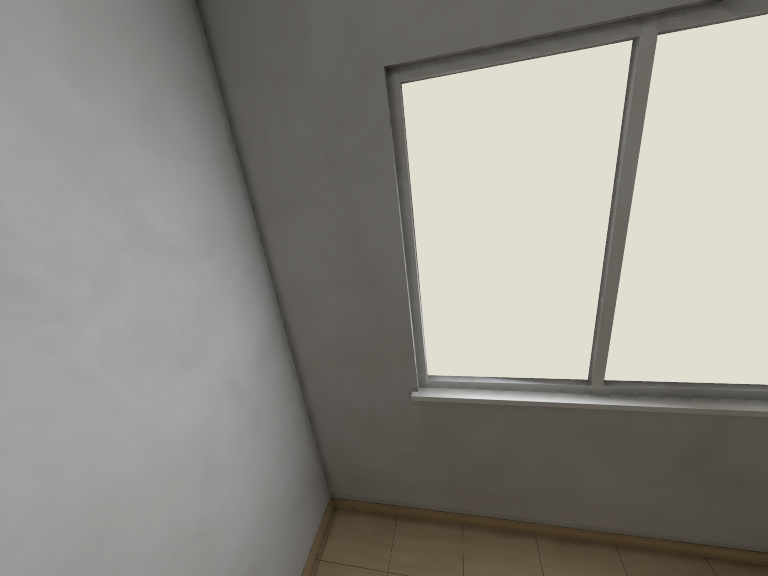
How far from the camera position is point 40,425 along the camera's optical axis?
2.091 ft

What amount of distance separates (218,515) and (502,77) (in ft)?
5.668

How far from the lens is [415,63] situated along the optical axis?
1.033 meters

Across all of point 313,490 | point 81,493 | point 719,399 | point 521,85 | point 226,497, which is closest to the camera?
point 81,493

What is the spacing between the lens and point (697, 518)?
1.450 m

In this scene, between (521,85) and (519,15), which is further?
(521,85)

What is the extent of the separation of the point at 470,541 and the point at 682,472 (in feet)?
3.423

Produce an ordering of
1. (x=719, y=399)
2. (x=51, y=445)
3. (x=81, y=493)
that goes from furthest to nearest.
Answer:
(x=719, y=399)
(x=81, y=493)
(x=51, y=445)

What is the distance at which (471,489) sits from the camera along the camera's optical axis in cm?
167.4

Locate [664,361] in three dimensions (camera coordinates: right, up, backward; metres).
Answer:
(1.124, -0.294, -1.282)

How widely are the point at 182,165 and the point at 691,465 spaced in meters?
2.259

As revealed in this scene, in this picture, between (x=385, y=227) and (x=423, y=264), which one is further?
(x=423, y=264)

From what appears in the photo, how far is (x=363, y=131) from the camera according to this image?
111.4cm

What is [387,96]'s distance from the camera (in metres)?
1.064

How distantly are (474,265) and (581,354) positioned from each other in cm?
59.5

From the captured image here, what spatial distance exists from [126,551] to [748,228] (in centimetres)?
203.8

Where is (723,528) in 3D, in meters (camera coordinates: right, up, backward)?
(1.530, -1.084, -1.442)

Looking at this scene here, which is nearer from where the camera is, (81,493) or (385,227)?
(81,493)

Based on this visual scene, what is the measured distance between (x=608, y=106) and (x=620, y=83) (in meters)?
0.064

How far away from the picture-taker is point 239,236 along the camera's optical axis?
123.3 cm

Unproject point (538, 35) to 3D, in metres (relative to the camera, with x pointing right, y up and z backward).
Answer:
(0.447, 0.731, -0.927)

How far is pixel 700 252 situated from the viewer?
111.0 centimetres

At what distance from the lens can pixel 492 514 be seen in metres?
1.713
